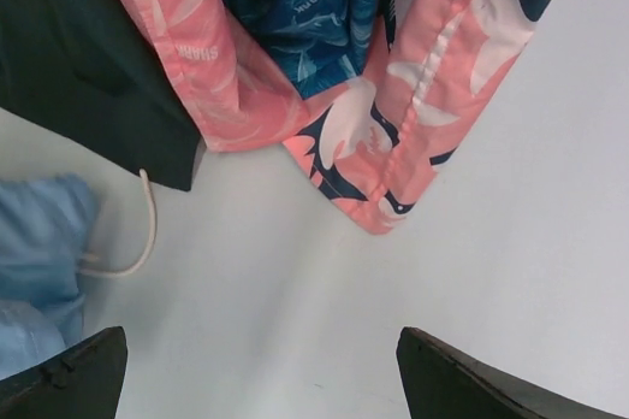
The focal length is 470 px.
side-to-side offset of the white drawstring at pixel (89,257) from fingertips Estimate: 0.154 m left.
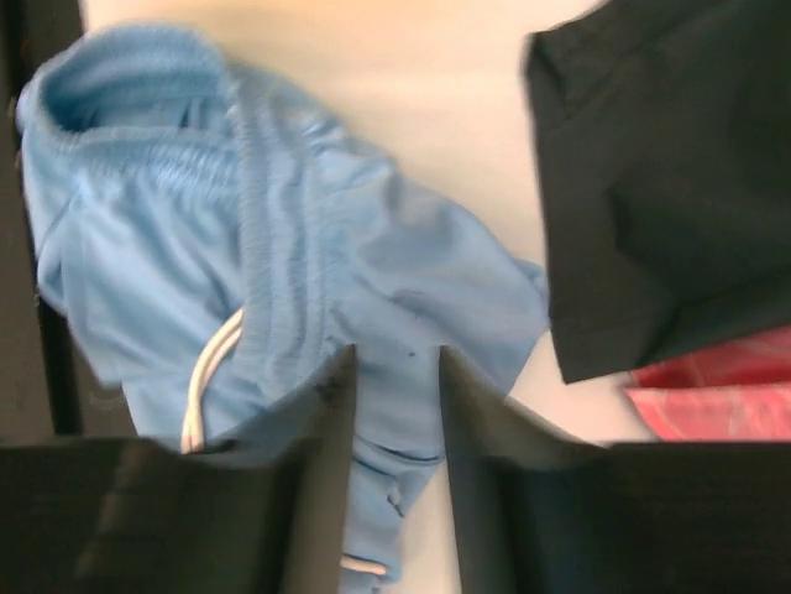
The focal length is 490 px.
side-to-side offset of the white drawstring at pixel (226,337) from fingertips Estimate: 0.092 m left.
